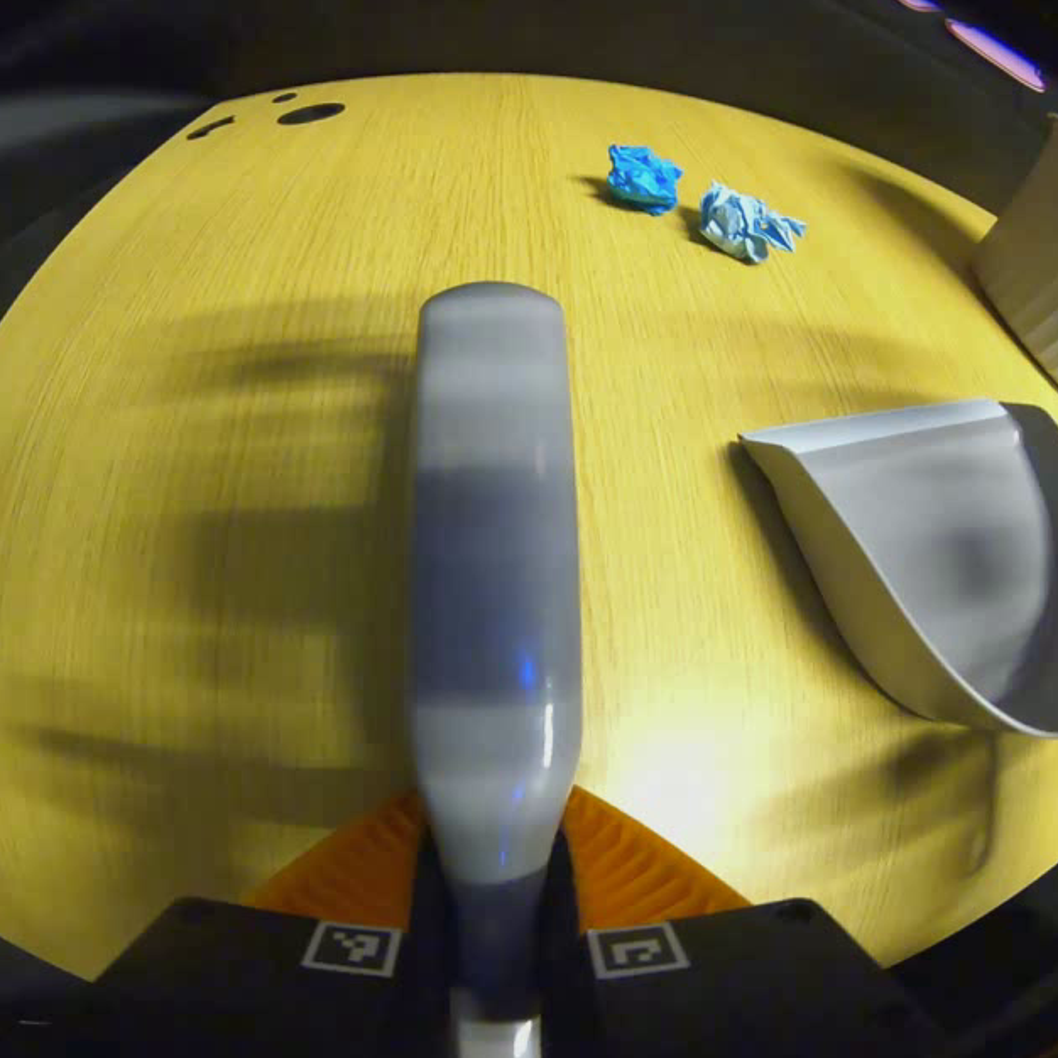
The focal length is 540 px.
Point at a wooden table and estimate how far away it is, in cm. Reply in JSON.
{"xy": [125, 573], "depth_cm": 15.4}
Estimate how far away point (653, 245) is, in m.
0.210
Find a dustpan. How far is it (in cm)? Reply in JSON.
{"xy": [938, 558], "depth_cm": 16.8}
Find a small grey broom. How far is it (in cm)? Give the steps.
Position in the image: (494, 523)
Endpoints: (408, 715), (580, 715)
Size in the image = 580 − 408 = 172 px
Actual size ≈ 3.5 cm
Depth = focal length × actual size ÷ size in the image = 540 × 3.5 ÷ 172 = 11.0 cm
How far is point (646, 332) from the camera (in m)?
0.192
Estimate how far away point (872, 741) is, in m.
0.150
